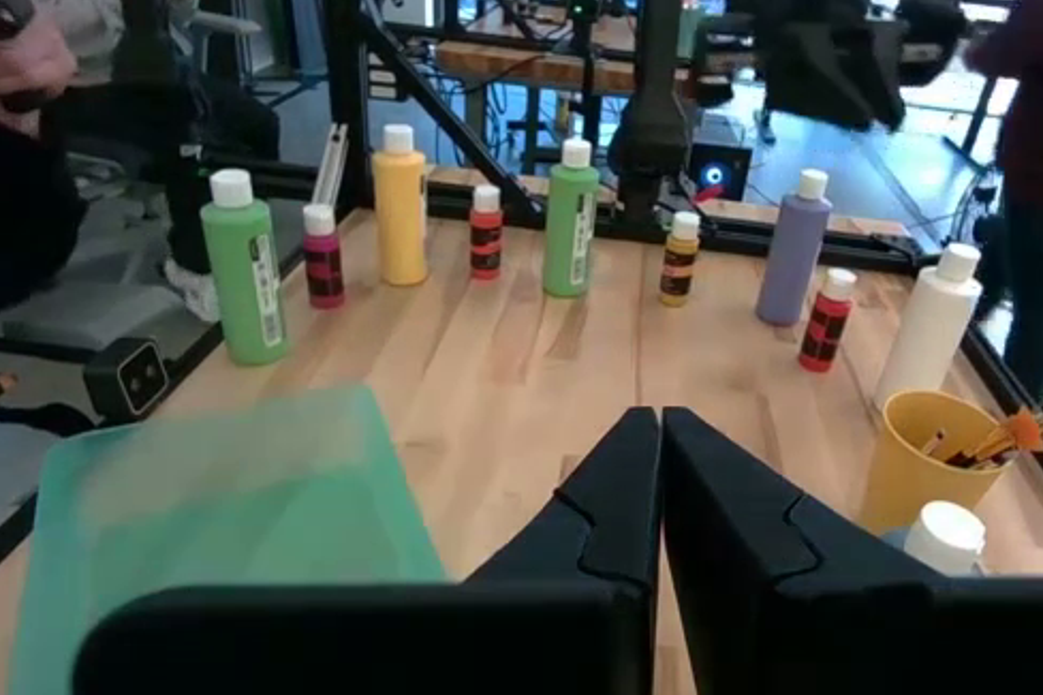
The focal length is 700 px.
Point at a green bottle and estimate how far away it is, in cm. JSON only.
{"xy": [238, 225], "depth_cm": 53.3}
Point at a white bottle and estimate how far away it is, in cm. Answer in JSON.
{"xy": [945, 294], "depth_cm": 55.6}
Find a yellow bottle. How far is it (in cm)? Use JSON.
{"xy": [400, 161], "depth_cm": 66.5}
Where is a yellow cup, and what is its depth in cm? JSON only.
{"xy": [913, 480], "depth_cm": 43.2}
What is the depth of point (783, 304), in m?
0.73
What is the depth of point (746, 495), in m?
0.07
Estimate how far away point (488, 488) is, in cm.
50.1
